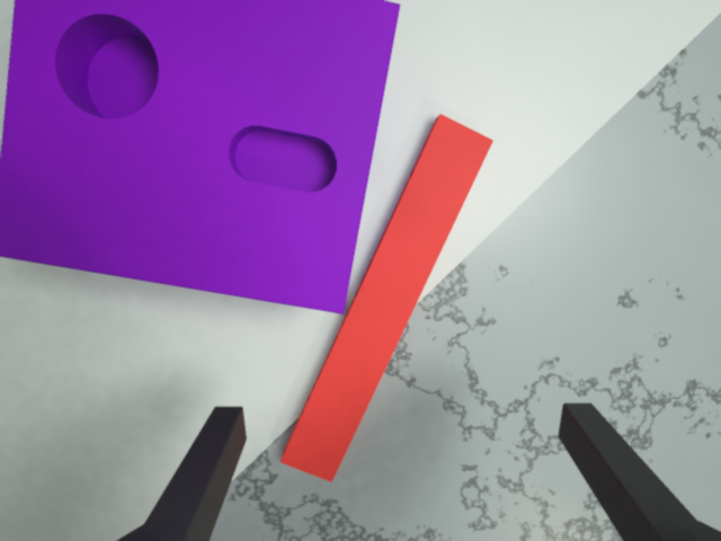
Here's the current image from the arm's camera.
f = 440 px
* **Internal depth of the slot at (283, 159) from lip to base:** 0.008m
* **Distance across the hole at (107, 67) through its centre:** 0.026m
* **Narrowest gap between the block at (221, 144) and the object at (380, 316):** 0.007m
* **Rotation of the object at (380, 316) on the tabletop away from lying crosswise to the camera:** 65 deg
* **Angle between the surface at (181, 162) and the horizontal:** 0 deg
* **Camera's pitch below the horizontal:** 82 deg
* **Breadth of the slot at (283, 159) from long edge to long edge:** 0.015m
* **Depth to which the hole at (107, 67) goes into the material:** 0.015m
